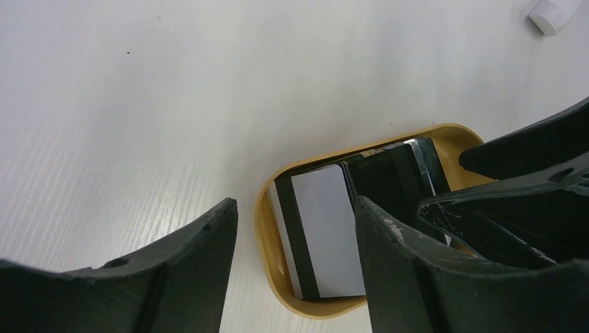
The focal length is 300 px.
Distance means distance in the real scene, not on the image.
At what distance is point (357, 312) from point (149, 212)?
0.572 ft

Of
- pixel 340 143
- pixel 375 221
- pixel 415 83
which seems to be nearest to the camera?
pixel 375 221

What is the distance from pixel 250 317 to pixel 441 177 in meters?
0.182

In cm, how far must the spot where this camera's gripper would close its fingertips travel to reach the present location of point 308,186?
5.4

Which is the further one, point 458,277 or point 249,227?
point 249,227

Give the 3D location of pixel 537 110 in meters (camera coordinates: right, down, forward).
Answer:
(0.243, -0.058, 0.302)

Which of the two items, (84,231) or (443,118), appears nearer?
(84,231)

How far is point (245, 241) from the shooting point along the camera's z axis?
22.3 cm

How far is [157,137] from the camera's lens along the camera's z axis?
0.217 meters

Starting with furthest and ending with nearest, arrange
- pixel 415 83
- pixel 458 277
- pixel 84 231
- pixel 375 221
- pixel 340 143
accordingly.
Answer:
pixel 415 83
pixel 340 143
pixel 84 231
pixel 375 221
pixel 458 277

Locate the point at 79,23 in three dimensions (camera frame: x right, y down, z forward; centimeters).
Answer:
(-15.8, -10.4, 21.4)

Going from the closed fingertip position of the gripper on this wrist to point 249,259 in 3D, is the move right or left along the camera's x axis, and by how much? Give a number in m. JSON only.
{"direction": "left", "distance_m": 0.035}

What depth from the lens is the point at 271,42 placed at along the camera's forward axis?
24.6 cm

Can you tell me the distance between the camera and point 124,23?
0.726ft

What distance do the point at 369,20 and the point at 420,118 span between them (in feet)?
0.329

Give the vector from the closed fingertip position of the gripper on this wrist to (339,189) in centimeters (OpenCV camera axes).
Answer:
(2.8, -0.4, 4.9)

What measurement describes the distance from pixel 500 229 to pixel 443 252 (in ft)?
0.308

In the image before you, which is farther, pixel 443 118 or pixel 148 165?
pixel 443 118

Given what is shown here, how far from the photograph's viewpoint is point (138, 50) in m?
0.221

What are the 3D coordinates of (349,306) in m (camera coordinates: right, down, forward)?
(0.032, 0.089, 0.192)

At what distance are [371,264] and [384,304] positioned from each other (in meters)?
0.018

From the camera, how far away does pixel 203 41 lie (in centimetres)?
23.3

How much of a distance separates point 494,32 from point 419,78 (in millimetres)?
107

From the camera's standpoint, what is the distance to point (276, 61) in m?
0.245

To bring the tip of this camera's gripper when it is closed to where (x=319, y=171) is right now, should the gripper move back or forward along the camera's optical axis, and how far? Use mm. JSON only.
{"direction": "forward", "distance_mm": 50}

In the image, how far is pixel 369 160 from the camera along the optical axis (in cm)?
20.9

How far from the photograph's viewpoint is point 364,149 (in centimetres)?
21.5
